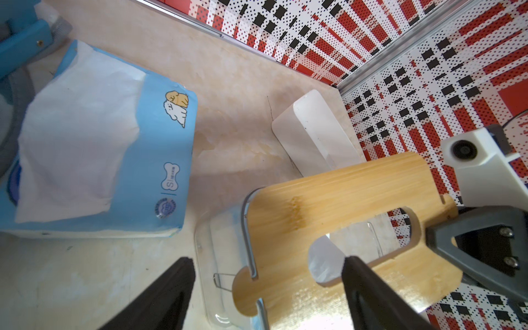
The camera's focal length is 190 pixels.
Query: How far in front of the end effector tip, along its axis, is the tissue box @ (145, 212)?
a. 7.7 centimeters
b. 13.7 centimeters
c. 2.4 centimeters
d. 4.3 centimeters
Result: d
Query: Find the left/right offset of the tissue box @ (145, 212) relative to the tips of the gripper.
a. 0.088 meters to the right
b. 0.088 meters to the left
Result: b
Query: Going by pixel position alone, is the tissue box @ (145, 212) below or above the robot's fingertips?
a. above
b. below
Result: a
